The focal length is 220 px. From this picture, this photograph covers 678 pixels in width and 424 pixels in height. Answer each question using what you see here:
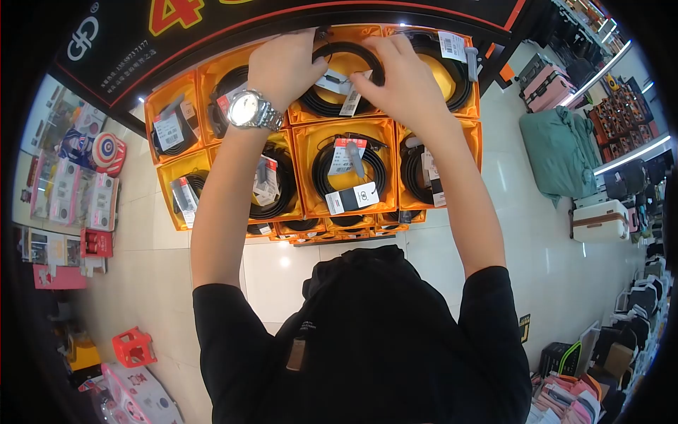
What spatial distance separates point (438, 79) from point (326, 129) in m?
0.22

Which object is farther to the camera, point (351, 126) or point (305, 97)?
point (351, 126)

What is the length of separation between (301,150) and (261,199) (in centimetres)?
12.9

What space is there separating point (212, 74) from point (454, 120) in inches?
15.22

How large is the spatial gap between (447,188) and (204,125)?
15.31 inches

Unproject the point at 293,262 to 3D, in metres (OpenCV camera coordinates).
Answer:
(-1.107, 0.842, 4.311)

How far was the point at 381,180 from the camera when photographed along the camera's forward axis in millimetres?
342

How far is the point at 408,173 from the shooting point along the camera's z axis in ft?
1.10

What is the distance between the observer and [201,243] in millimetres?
212

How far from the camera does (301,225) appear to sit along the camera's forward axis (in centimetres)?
65.1

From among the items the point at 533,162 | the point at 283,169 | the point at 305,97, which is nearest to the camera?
the point at 305,97

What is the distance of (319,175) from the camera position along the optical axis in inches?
13.00

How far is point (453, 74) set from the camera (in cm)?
27.4

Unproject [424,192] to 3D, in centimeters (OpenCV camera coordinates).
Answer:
(12.5, -4.6, 33.9)

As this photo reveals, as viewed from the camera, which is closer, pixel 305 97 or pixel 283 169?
pixel 305 97

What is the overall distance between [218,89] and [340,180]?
0.27m

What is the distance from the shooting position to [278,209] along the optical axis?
35.5cm

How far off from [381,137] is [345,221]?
338 mm

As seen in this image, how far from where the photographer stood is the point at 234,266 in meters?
0.25

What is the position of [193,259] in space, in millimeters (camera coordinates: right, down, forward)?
(-191, 48, 218)

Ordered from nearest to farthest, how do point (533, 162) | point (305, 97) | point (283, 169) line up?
point (305, 97) → point (283, 169) → point (533, 162)

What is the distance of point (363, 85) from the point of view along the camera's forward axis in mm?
217

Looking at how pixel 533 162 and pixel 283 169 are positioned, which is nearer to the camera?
pixel 283 169
